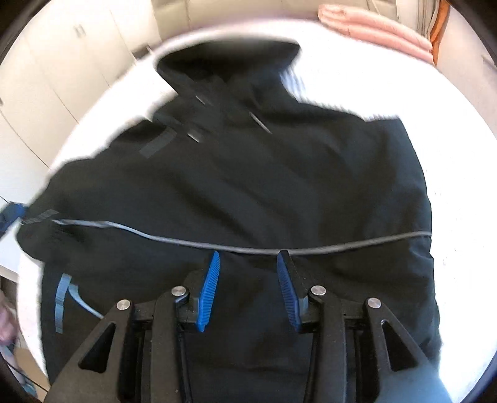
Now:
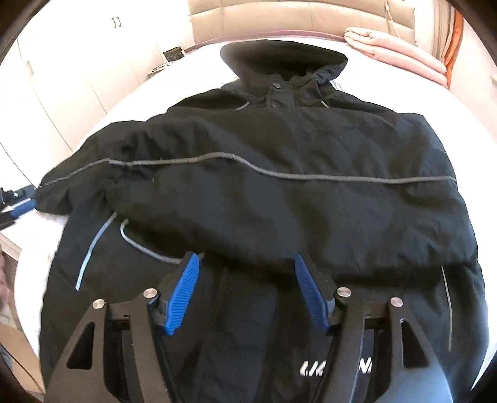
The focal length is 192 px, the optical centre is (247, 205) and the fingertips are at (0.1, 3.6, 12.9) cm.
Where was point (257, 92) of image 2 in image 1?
[181, 112]
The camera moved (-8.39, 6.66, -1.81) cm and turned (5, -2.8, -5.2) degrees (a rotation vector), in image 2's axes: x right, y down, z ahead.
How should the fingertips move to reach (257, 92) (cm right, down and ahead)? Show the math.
Match in image 1: (181, 112)
Lens distortion: too large to triangulate
Depth ≈ 26.8 cm
Right of the camera ≈ 1.5 cm
Down from the camera ≈ -18.2 cm
From the fingertips = (right, down, depth) − fingertips = (1.5, -18.2, 26.8) − (0.1, 3.6, 12.9) = (1.4, -21.8, 13.9) cm
Between the fingers? no
